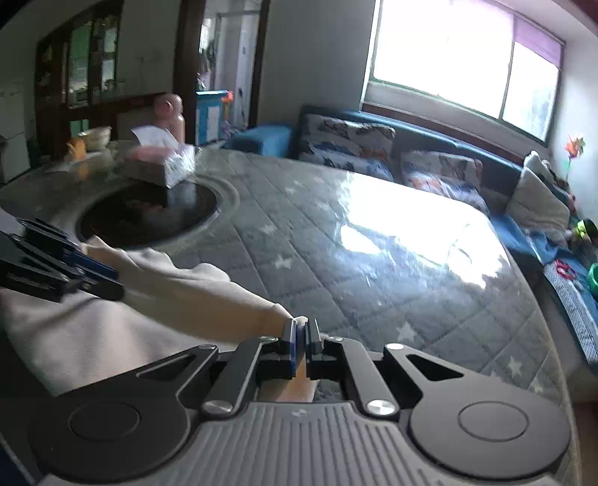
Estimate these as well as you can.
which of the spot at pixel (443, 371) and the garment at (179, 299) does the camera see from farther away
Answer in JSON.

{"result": "garment at (179, 299)"}

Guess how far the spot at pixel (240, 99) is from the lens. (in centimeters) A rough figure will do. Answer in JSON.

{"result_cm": 364}

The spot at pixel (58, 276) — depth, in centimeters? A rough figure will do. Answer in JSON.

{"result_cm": 14}

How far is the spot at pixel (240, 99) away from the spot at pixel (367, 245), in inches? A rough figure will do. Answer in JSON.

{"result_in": 164}

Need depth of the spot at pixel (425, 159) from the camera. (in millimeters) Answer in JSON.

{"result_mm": 1622}

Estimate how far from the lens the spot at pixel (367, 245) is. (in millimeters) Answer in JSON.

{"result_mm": 358}

